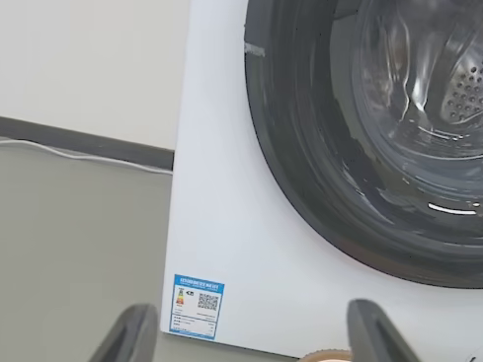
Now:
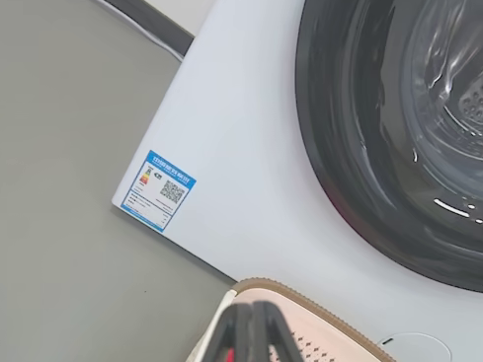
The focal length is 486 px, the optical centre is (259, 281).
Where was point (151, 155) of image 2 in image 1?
[177, 278]
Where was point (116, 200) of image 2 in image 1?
[163, 327]
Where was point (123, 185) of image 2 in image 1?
[165, 312]
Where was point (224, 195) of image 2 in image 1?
[253, 284]
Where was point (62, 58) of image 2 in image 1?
[81, 221]
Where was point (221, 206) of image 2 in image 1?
[256, 297]
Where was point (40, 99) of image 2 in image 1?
[72, 264]
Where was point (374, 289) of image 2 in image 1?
[433, 317]
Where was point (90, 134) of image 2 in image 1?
[124, 276]
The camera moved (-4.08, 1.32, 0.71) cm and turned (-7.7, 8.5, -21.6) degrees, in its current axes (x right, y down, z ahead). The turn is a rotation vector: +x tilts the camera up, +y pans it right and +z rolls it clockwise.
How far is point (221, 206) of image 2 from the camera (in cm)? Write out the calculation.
Match in image 1: (256, 297)
Lens distortion: small
Corrected for the turn = (256, 297) rotated by (7.7, -8.5, 21.6) degrees = (191, 217)
Shift in x = 191 - 221 = -30 px
Pixels from centre = 191 - 259 = -68 px
Depth = (focal length * move right - pixels from centre * move ahead) / shift = (486 * (-4.08) - (-68) * 0.71) / (-30) = (-1982.88 - (-48.28)) / (-30) = -1934.6 / (-30) = 64.5 cm
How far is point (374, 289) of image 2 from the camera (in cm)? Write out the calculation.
Match in image 1: (433, 317)
Lens distortion: small
Corrected for the turn = (433, 317) rotated by (7.7, -8.5, 21.6) degrees = (344, 298)
Shift in x = 344 - 374 = -30 px
Pixels from centre = 344 - 259 = 85 px
Depth = (focal length * move right - pixels from centre * move ahead) / shift = (486 * (-4.08) - 85 * 0.71) / (-30) = (-1982.88 - 60.35) / (-30) = -2043.23 / (-30) = 68.1 cm
